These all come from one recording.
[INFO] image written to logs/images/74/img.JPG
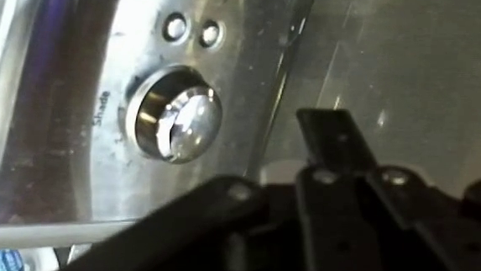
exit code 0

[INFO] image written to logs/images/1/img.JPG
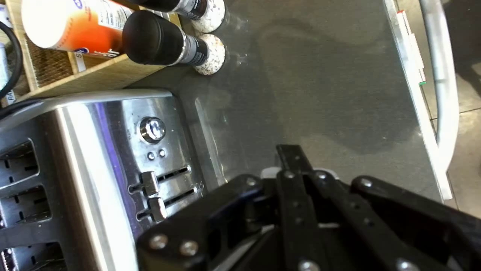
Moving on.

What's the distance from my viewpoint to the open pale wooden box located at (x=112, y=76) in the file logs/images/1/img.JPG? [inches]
approx. 17.6 in
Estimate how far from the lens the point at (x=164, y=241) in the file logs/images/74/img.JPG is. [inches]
approx. 4.2 in
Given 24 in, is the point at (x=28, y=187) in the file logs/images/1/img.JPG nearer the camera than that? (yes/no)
yes
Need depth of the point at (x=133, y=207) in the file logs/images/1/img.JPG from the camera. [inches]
approx. 13.0 in
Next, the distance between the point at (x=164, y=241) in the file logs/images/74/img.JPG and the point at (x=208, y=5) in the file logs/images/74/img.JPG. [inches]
approx. 5.9 in
